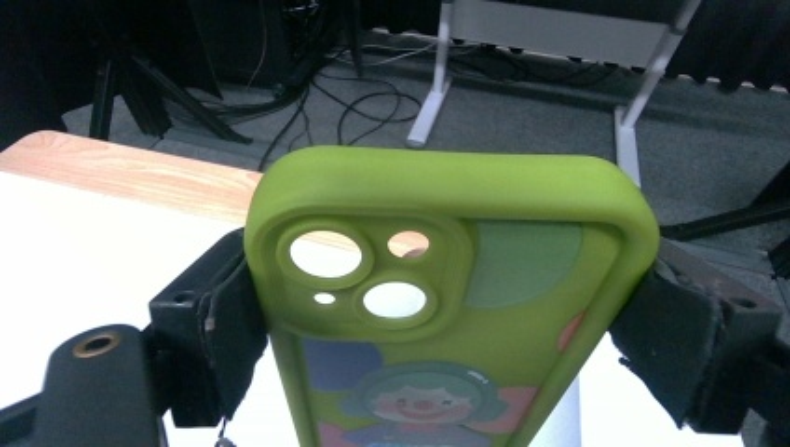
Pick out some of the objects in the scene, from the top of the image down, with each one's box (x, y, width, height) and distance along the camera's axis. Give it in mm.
- white metal stand: [408, 0, 294, 184], 1423 mm
- black tripod: [80, 0, 172, 143], 1362 mm
- black cable: [451, 47, 168, 41], 1840 mm
- black cable: [311, 73, 110, 72], 1736 mm
- black cable: [209, 88, 93, 35], 1555 mm
- black tripod: [661, 162, 129, 117], 1021 mm

